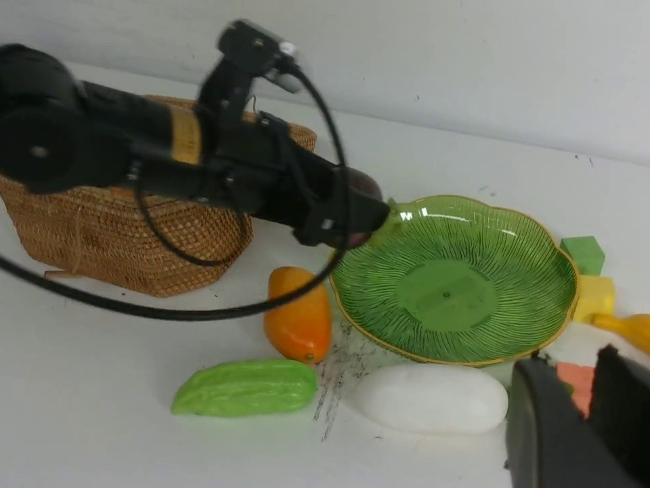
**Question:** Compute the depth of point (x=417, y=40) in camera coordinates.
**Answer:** 872 millimetres, roughly.

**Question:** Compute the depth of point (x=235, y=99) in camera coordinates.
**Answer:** 404 millimetres, roughly.

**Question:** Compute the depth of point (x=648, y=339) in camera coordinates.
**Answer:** 572 millimetres, roughly.

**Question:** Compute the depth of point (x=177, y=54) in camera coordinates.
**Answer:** 1075 millimetres, roughly.

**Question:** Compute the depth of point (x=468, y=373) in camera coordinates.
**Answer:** 516 millimetres, roughly.

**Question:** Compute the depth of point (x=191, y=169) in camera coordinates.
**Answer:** 372 millimetres, roughly.

